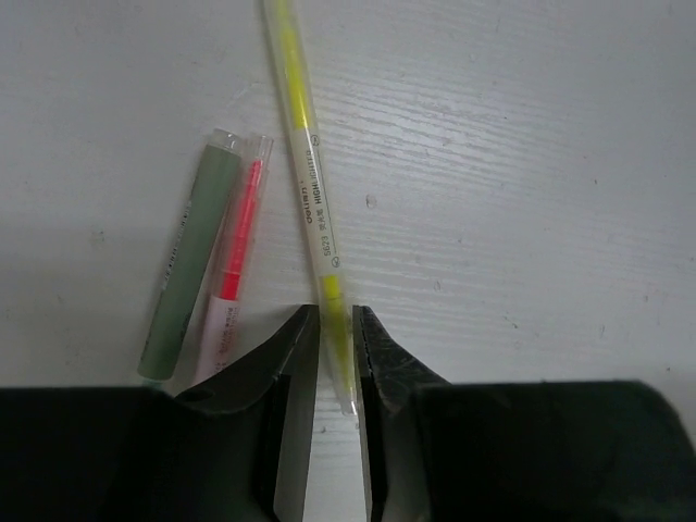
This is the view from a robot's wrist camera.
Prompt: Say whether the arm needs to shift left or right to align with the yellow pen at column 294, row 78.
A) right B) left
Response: B

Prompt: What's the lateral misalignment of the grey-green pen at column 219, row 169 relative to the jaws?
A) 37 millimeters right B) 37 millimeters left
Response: B

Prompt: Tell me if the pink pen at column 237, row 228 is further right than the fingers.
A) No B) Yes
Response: A

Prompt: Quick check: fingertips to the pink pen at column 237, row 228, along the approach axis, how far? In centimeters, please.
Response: 1.7 centimeters

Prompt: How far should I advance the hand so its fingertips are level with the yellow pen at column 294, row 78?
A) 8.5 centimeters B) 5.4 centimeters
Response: B

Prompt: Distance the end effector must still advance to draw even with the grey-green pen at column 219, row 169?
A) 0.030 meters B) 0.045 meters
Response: A

